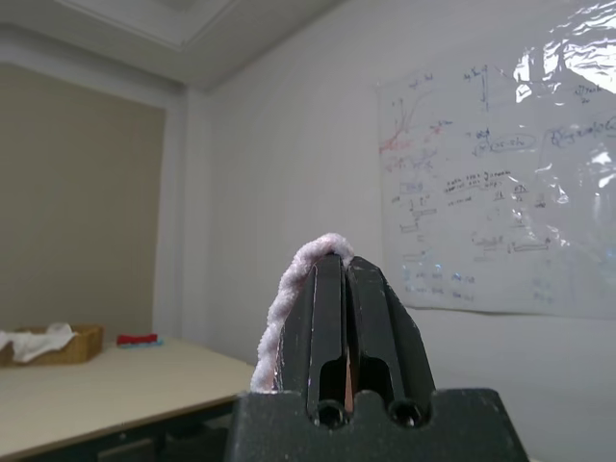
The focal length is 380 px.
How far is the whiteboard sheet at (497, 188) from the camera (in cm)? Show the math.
Physical size ≈ 88.9 cm
Edge pixels: (497, 37), (497, 311)
Apparent size = 311 − 37 = 274 px
Distance = focal length × physical size ÷ apparent size = 380 × 88.9 ÷ 274 = 123.3 cm
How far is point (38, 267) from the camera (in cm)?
187.6
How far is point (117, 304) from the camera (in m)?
2.148
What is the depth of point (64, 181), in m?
1.987
